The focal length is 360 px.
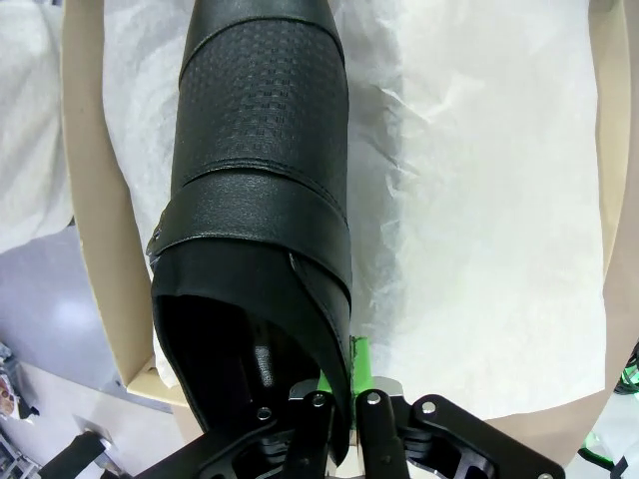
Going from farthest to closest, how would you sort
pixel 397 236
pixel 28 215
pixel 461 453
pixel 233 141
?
pixel 28 215
pixel 397 236
pixel 233 141
pixel 461 453

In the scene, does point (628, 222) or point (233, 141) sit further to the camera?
point (628, 222)

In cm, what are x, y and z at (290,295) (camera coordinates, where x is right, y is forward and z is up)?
(-0.8, 9.5, -1.3)

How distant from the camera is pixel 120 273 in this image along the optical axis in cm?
26.0

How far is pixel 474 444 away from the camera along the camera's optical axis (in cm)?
8.0

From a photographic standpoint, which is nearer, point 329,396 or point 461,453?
point 461,453

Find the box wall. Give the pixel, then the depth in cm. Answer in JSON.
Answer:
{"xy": [95, 250], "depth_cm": 23.2}

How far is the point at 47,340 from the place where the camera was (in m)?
1.887

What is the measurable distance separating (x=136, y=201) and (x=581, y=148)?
342 mm

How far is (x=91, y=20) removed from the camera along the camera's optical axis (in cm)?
18.5

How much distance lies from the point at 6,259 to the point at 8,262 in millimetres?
25

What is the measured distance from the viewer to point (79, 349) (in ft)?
6.041

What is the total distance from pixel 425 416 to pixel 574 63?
10.46 inches

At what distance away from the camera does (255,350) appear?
13.2cm

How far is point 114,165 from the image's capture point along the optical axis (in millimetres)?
245

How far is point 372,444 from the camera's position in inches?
3.25

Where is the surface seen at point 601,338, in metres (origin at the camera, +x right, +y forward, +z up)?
(0.230, 0.223, -0.074)

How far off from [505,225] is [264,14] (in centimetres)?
18.9

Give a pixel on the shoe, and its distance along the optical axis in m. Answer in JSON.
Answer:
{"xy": [261, 150], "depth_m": 0.104}
